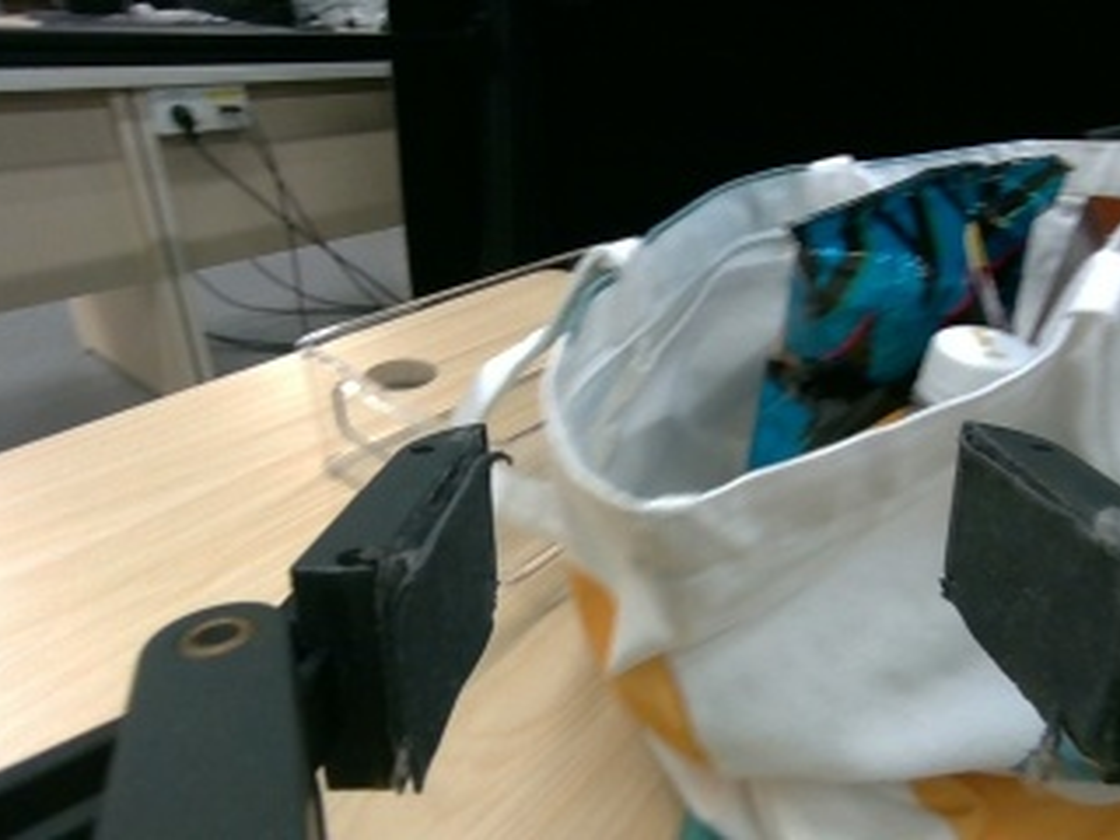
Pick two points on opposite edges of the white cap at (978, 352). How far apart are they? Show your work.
True span: about 2.8 cm
Edges: (918, 374), (1013, 340)
Span in the image = sqrt((1013 - 918)^2 + (374 - 340)^2) = 101 px
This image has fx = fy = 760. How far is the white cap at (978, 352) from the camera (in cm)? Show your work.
Depth = focal length * true span / span in the image = 760 * 2.8 / 101 = 21.1 cm
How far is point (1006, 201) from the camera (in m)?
0.309
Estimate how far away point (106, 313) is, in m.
1.712
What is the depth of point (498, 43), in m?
1.342
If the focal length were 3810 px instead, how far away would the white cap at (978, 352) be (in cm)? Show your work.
Depth = focal length * true span / span in the image = 3810 * 2.8 / 101 = 105.6 cm
